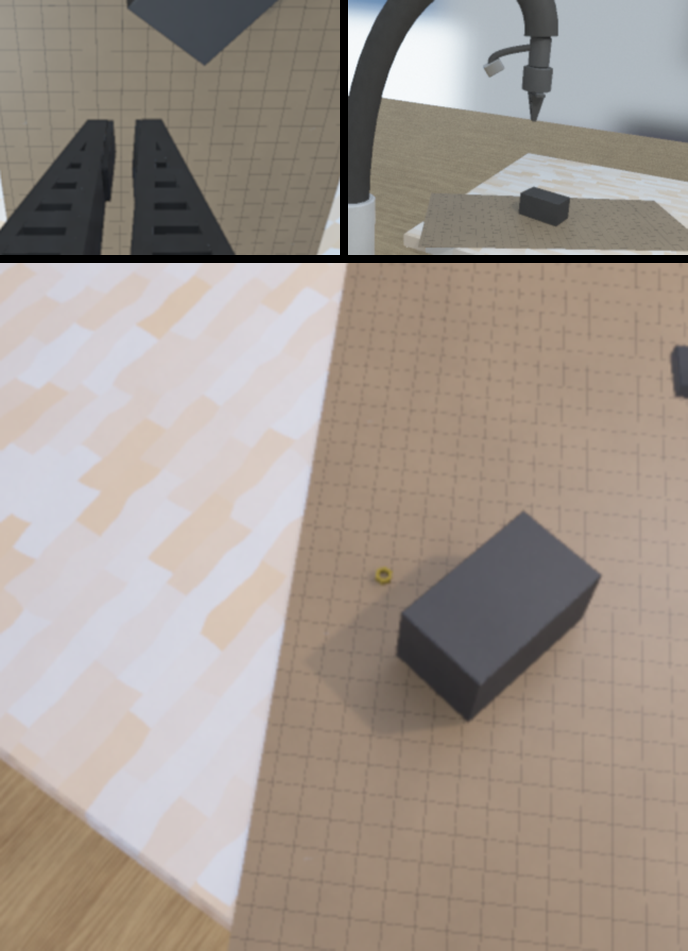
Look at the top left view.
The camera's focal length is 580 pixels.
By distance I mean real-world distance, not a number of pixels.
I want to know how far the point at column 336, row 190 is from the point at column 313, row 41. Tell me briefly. Looks like 16 cm.
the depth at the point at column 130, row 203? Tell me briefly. About 49 cm from the camera.
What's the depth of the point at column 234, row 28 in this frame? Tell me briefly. 32 cm.
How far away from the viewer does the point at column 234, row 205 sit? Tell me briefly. Around 50 cm.
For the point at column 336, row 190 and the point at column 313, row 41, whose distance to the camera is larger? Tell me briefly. That would be the point at column 336, row 190.
